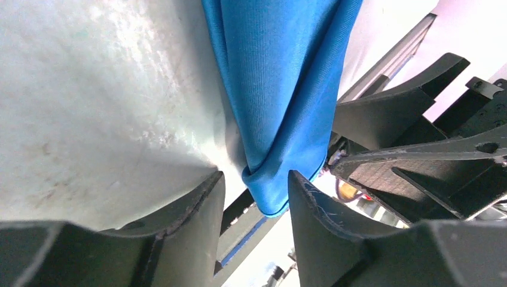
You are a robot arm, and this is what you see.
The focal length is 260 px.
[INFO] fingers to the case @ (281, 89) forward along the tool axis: 0.5 cm
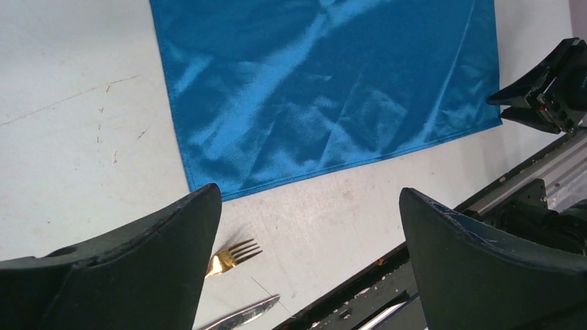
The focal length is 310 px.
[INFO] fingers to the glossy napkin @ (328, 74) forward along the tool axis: 22.6 cm
